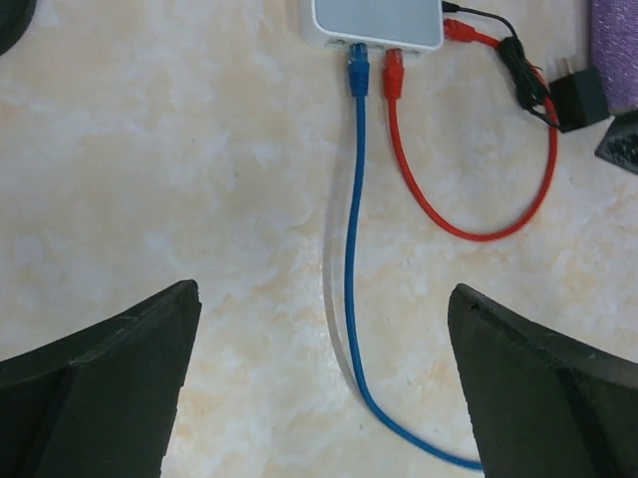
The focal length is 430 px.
With the camera's leftward direction counted as positive, is the sideways correction the gripper needs to line up with the red plug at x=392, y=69 positive or negative?

negative

Suppose a light puff of air blows the glittery purple cylinder at x=624, y=84 slightly toward the camera's left. Do the glittery purple cylinder at x=624, y=84 and the red plug end up further apart or closer together?

closer together

